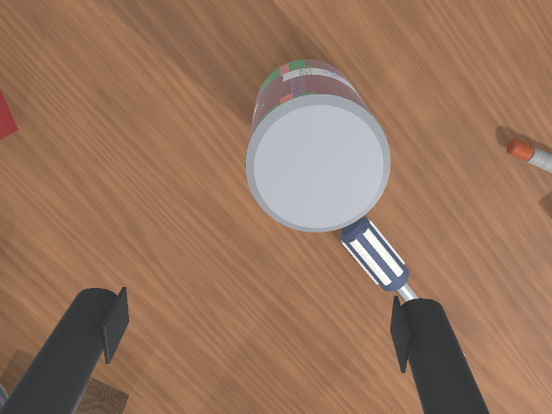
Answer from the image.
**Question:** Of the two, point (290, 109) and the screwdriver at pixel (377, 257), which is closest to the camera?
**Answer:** point (290, 109)

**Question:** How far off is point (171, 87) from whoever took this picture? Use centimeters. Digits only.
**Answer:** 35.5

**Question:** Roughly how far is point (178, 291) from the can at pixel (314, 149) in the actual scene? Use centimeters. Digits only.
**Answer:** 21.0

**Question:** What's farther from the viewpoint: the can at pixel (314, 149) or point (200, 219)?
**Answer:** point (200, 219)

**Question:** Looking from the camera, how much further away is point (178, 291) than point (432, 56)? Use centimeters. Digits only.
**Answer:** 6.6

